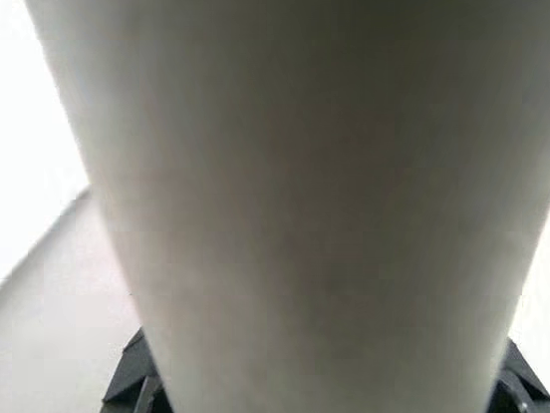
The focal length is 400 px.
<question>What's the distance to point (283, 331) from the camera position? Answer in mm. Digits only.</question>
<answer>49</answer>
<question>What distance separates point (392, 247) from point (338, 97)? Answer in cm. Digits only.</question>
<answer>1.7</answer>
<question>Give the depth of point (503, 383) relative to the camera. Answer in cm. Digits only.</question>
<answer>6.4</answer>
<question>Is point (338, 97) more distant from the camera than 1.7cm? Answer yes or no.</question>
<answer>Yes.</answer>
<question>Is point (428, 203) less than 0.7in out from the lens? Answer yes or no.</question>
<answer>No.</answer>
